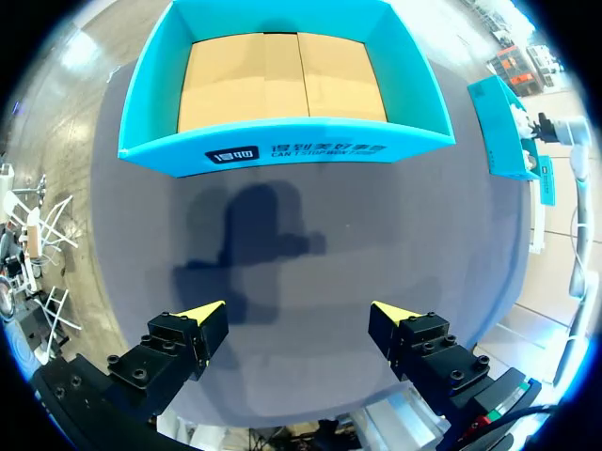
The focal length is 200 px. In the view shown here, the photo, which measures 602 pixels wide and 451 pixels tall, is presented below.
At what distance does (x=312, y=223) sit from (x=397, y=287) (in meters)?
0.21

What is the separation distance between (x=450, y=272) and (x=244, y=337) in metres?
0.46

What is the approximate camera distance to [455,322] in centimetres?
39.6

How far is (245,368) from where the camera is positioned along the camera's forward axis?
31.0 cm

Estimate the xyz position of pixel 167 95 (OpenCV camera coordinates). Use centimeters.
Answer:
(-18.7, -19.2, 18.7)

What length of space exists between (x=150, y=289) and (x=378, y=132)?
405 millimetres

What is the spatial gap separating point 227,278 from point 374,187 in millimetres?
278

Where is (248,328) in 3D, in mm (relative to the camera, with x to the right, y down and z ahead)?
(-86, 167, 301)

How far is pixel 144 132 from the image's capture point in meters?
0.15

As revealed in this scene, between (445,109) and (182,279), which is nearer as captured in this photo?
(445,109)

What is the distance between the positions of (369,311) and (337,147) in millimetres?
288

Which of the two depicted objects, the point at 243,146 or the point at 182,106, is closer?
the point at 243,146

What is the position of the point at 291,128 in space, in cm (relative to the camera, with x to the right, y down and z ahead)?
(-0.7, -8.4, 15.0)

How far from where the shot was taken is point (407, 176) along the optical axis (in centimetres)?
31.6

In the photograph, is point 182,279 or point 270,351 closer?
point 182,279

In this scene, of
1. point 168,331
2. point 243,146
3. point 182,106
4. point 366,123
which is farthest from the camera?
point 182,106

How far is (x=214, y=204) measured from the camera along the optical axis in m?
0.27

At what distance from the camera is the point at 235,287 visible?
290 millimetres

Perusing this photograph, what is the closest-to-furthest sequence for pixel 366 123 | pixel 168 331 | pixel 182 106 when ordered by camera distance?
pixel 168 331 < pixel 366 123 < pixel 182 106

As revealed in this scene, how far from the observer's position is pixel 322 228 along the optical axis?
30.1 cm

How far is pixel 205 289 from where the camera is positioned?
0.928 ft

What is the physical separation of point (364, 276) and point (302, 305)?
0.381ft

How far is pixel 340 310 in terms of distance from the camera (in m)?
0.32
